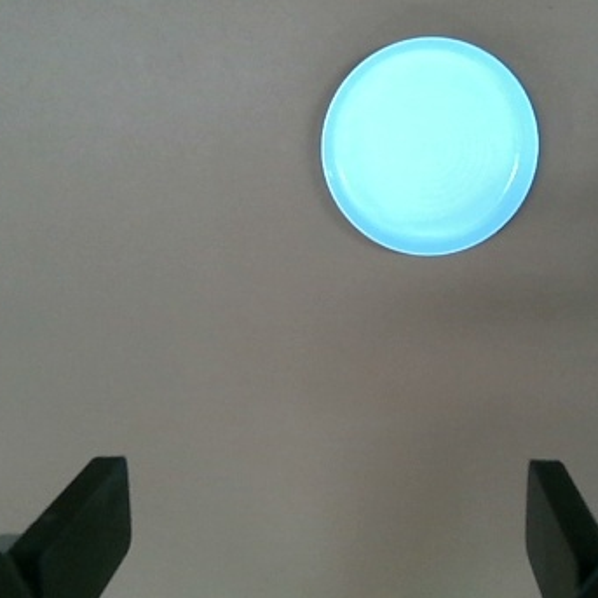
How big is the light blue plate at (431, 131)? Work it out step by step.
Real size ~ 18.3 cm
Edges: (382, 242), (478, 49)
Apparent size = sqrt((478 - 382)**2 + (242 - 49)**2) = 216 px
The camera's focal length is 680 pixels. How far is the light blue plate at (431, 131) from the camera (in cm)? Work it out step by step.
Distance from the camera = focal length * real size / apparent size = 680 * 18.3 / 216 = 57.6 cm
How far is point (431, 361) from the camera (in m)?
0.629
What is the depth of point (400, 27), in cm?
57.6
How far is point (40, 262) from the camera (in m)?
0.611
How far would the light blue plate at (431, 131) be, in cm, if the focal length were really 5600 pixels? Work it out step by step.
Distance from the camera = focal length * real size / apparent size = 5600 * 18.3 / 216 = 474.4 cm
